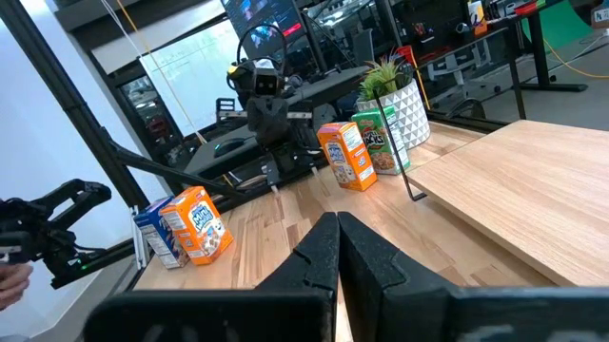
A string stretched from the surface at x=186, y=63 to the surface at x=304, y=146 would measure 99.3 in.
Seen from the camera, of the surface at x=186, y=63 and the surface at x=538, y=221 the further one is the surface at x=186, y=63.
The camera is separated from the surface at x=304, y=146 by 31.1 in.
